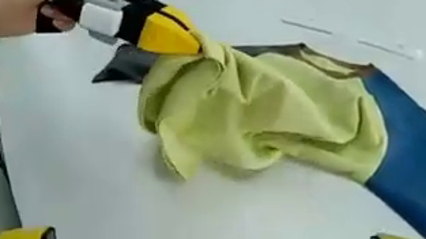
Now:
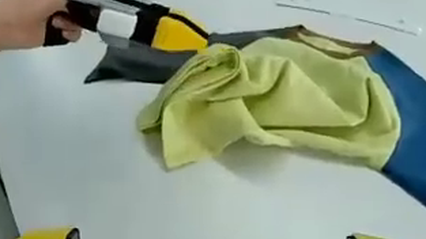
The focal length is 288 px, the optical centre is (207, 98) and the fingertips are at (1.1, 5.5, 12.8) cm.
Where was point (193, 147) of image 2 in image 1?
[187, 151]
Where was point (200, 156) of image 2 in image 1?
[193, 160]
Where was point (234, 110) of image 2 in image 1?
[226, 116]
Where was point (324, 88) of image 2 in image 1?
[318, 105]
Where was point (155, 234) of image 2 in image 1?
[146, 230]
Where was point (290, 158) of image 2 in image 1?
[279, 166]
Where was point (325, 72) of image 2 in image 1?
[321, 90]
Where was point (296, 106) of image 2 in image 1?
[289, 119]
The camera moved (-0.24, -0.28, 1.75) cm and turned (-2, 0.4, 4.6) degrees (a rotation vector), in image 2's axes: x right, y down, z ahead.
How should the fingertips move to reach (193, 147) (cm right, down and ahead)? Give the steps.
In image 1: (187, 151)
Lens distortion: small
With the camera's turn undone = (187, 151) rotated by (2, -0.4, -4.6) degrees = (189, 142)
Shift in y = 142 - 147 = -5 px, too small to triangulate
Estimated depth ≈ 26.8 cm
Right of the camera = (x - centre x) × depth / focal length = (193 - 207) × 26.8 / 288 = -1.3 cm
Down from the camera = (y - centre y) × depth / focal length = (147 - 98) × 26.8 / 288 = 4.6 cm
From the fingertips = (right, down, depth) - fingertips = (-1.3, 4.6, 26.8) - (1.1, 5.5, 12.8) = (-2.4, -0.9, 14.0) cm
Is that point where the fingertips would close? no
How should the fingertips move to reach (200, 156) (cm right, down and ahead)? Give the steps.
In image 1: (193, 160)
Lens distortion: small
With the camera's turn undone = (193, 160) rotated by (2, -0.4, -4.6) degrees = (196, 151)
Shift in y = 151 - 156 = -5 px, too small to triangulate
Estimated depth ≈ 26.1 cm
Right of the camera = (x - centre x) × depth / focal length = (200 - 207) × 26.1 / 288 = -0.6 cm
Down from the camera = (y - centre y) × depth / focal length = (156 - 98) × 26.1 / 288 = 5.3 cm
From the fingertips = (right, down, depth) - fingertips = (-0.6, 5.3, 26.1) - (1.1, 5.5, 12.8) = (-1.7, -0.2, 13.3) cm
Is that point where the fingertips would close? no
